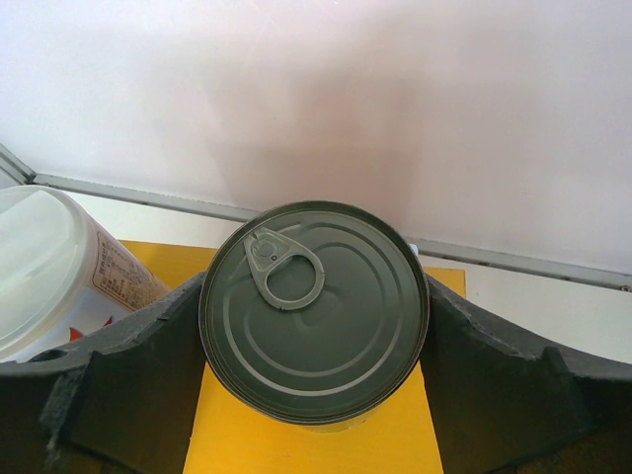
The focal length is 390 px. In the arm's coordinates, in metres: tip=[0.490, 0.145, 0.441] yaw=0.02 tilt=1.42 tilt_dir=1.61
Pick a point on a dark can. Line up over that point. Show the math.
Dark can: at (314, 308)
Spot straight below the gripper: (314, 280)
Gap right in the picture: about 0.002 m
Gap up in the picture: about -0.018 m
Picture right, in the arm's axes = (cos(yaw), sin(yaw)) = (cos(0.02), sin(0.02)) = (1.000, 0.020)
Picture up, in the arm's axes = (-sin(yaw), cos(yaw)) = (-0.020, 1.000)
Move = gap right * picture right + gap up * picture up = 0.002 * (1.000, 0.020) + (-0.018) * (-0.020, 1.000) = (0.002, -0.018) m
Target = tip + move = (0.490, 0.145) + (0.002, -0.018) = (0.492, 0.127) m
Length of the move = sqrt(0.002^2 + (-0.018)^2) = 0.018 m
Lined up before the move (within 0.02 m)? 0.018 < 0.02, so yes
